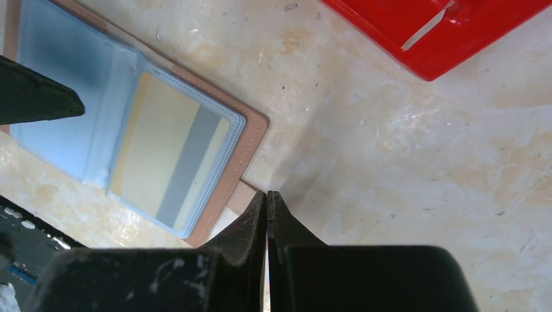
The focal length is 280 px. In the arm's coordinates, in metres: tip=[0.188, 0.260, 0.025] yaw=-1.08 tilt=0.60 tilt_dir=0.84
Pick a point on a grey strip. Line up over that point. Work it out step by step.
Grey strip: at (207, 119)
Going straight down, the gripper lands at: (274, 186)
Offset right in the picture ≈ -0.034 m
Offset up in the picture ≈ 0.038 m
Picture right, in the arm's axes = (cos(yaw), sin(yaw)) = (cos(-1.08), sin(-1.08)) = (0.471, -0.882)
Picture up, in the arm's axes = (-sin(yaw), cos(yaw)) = (0.882, 0.471)
Move = offset right × picture right + offset up × picture up = -0.034 × (0.471, -0.882) + 0.038 × (0.882, 0.471) = (0.018, 0.048) m
Goal = tip + move = (0.188, 0.260) + (0.018, 0.048) = (0.206, 0.308) m
Distance to move = √(0.018² + 0.048²) = 0.051 m
Already lined up (within 0.02 m)? 0.051 ≥ 0.02, so no
